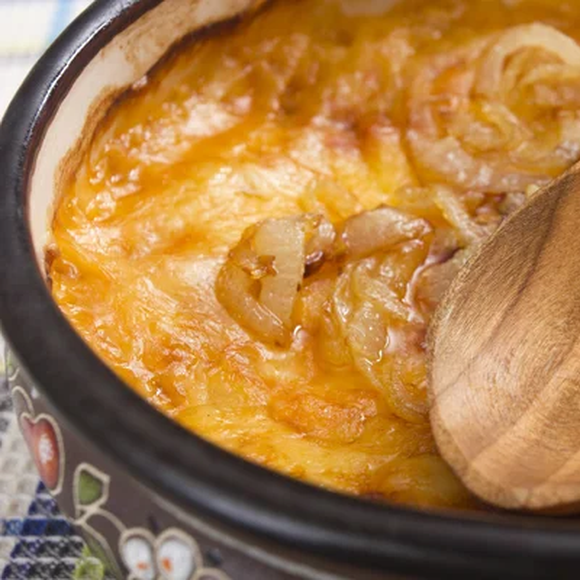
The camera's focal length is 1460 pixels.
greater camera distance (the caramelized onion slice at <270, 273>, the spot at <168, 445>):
the caramelized onion slice at <270, 273>
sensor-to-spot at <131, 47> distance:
295 mm
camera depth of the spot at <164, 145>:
312 mm
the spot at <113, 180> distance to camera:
300 mm
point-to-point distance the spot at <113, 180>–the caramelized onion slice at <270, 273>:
41 mm
